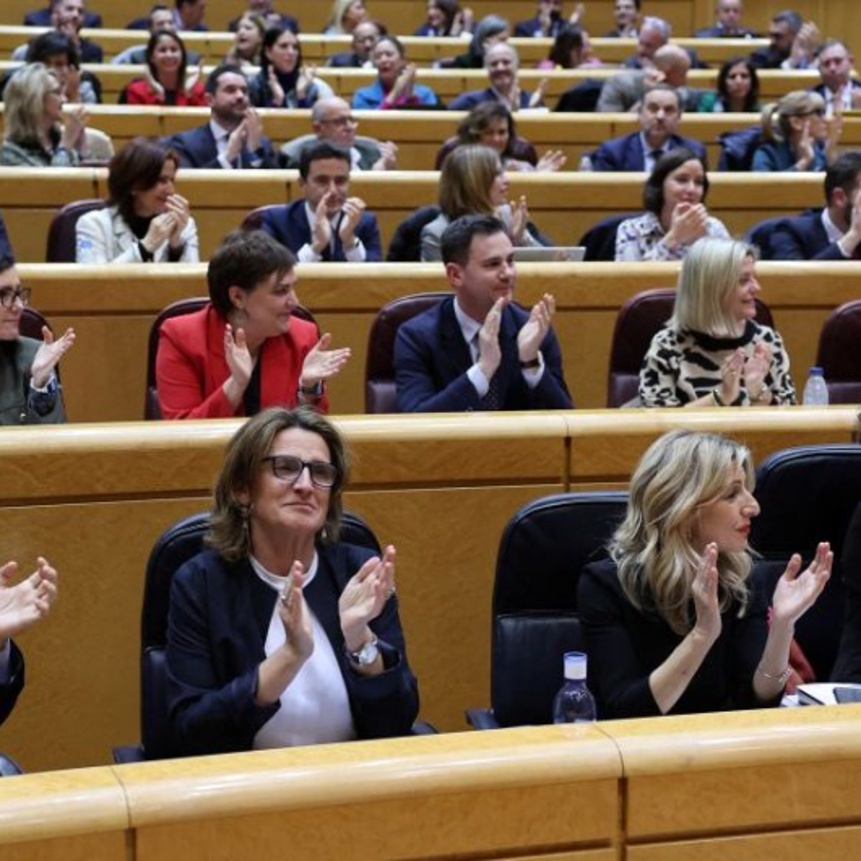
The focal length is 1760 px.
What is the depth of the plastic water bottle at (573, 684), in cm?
282.4
